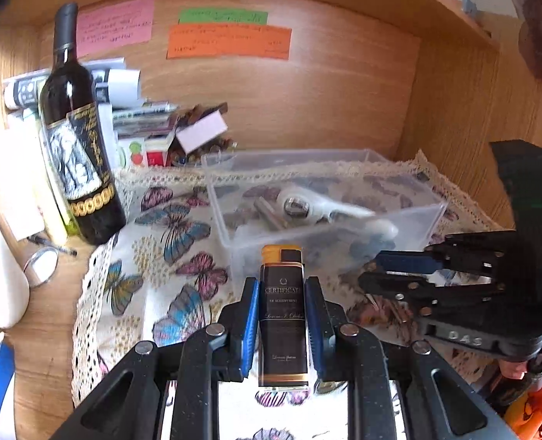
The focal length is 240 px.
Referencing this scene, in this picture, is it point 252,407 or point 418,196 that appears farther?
point 418,196

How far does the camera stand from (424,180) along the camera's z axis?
435mm

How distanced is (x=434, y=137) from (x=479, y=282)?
34.5 cm

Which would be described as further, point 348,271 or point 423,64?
point 423,64

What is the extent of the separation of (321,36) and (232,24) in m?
0.162

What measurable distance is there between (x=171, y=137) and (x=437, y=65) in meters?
0.545

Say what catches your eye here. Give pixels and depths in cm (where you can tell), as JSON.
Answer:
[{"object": "small mirror", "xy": [45, 261]}, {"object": "clear plastic bin", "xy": [322, 211]}, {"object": "wine bottle", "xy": [78, 145]}, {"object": "butterfly cloth", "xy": [159, 269], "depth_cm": 21.5}, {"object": "dark brown lighter", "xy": [282, 319], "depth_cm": 10.3}]

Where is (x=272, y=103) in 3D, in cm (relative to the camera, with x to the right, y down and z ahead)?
(0.2, -21.1, 39.6)

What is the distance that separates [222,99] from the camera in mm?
366

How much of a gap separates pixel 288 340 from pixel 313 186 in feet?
1.002

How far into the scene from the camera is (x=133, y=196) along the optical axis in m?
0.292

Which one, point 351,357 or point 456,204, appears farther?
point 456,204

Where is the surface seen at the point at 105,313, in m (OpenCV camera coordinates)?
(-0.150, 0.082, 0.163)

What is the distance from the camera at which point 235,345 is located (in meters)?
0.073

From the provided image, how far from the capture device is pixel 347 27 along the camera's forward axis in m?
0.326

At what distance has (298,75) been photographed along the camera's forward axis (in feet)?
1.226

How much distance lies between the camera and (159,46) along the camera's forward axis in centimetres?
27.5

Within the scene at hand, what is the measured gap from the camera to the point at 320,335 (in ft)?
0.244
